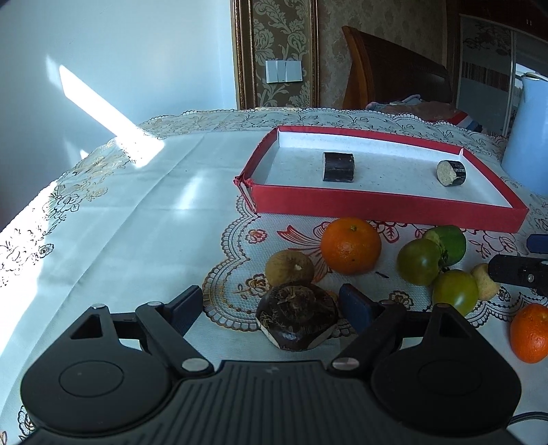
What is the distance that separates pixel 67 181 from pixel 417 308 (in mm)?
513

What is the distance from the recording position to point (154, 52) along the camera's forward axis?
23.94 inches

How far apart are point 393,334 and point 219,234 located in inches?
6.52

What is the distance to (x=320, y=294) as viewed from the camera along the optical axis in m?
0.136

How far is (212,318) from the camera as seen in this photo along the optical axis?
0.149 metres

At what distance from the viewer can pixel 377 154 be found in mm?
351

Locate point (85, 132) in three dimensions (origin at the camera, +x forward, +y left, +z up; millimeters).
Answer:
(607, 577, 300)

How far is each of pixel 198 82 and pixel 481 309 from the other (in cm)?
91.5

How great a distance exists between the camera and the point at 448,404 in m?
0.037

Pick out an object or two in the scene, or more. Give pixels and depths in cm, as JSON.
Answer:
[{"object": "tan fig", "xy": [289, 268], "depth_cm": 15.4}]

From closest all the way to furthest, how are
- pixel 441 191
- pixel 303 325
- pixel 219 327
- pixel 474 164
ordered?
pixel 303 325 → pixel 219 327 → pixel 441 191 → pixel 474 164

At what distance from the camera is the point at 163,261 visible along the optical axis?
0.189 m

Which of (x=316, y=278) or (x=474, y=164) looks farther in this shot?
(x=474, y=164)

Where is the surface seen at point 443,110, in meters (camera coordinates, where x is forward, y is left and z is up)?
(1.271, -1.132, 0.777)

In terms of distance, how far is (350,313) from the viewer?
121 mm

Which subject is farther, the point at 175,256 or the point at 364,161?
the point at 364,161

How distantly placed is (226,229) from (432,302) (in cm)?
17.3

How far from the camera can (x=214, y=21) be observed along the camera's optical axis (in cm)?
63.6
